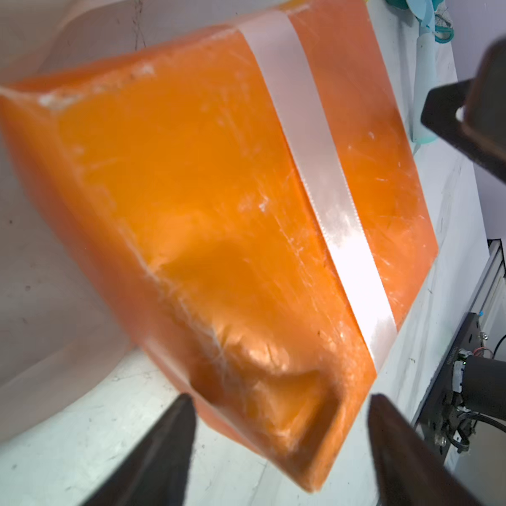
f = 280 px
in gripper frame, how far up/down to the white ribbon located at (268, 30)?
10.4 centimetres up.
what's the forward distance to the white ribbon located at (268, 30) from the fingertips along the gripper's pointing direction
4.1 centimetres.
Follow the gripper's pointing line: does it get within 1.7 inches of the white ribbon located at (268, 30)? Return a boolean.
False
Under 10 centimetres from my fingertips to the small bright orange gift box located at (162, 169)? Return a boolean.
True
